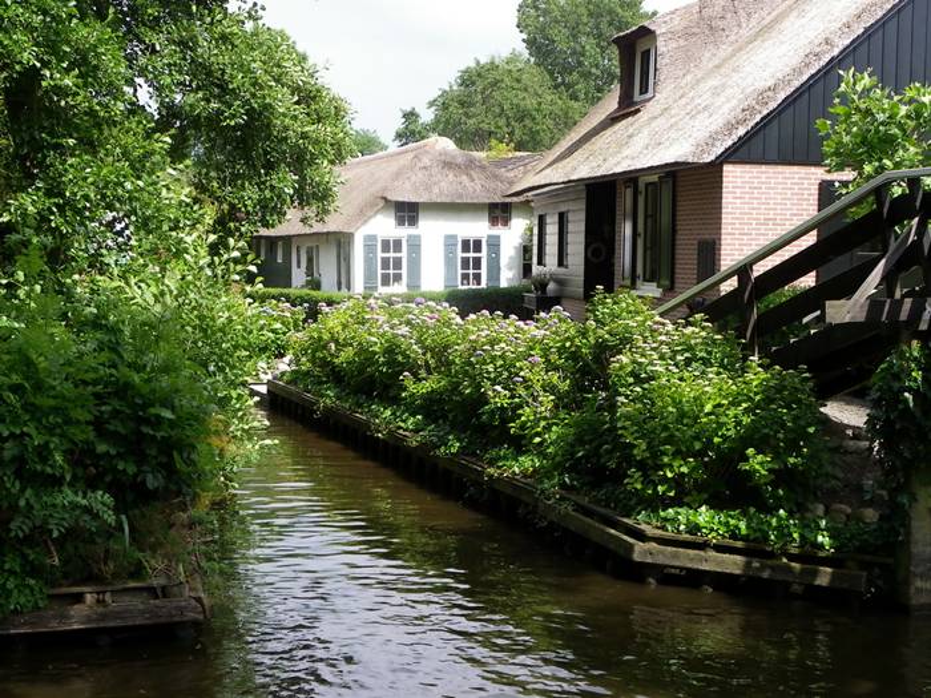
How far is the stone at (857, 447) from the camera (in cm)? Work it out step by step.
Edge pixels: (841, 445), (869, 447)
Actual size ≈ 28.3 cm
Apparent size = sqrt((869 - 841)^2 + (447 - 445)^2) = 28 px
Focal length ≈ 1240 px
Distance from the camera = focal length * actual size / apparent size = 1240 * 28.3 / 28 = 1253.3 cm
